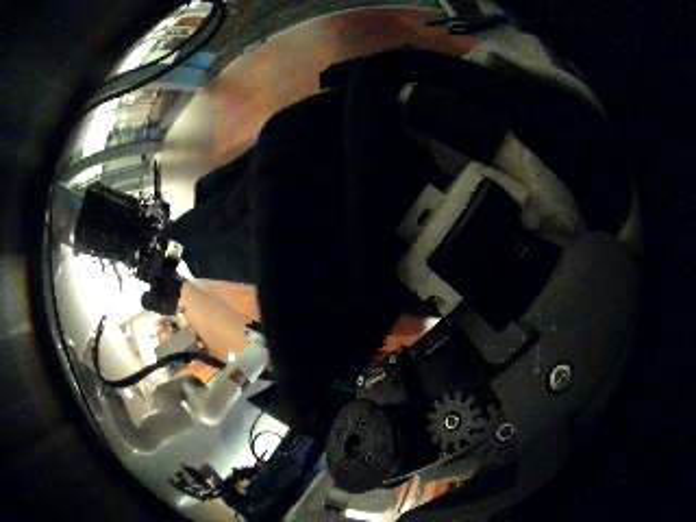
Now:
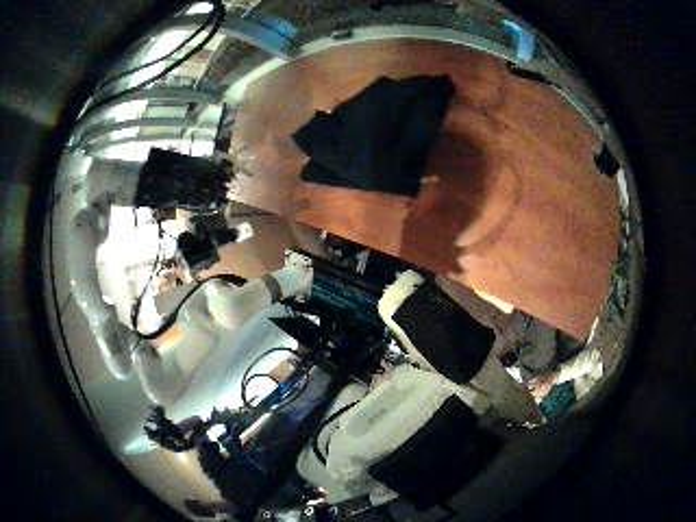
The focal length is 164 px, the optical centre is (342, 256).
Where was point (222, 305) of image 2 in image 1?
[200, 405]
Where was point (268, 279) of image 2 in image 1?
[231, 372]
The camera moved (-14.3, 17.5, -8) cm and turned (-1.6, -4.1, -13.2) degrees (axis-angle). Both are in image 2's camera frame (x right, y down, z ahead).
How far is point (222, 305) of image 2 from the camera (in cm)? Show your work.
Same point in image 1: (200, 405)
Lens distortion: too large to triangulate
Depth ≈ 34.6 cm
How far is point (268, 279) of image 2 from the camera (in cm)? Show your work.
Same point in image 1: (231, 372)
Lens distortion: too large to triangulate
Depth ≈ 47.1 cm
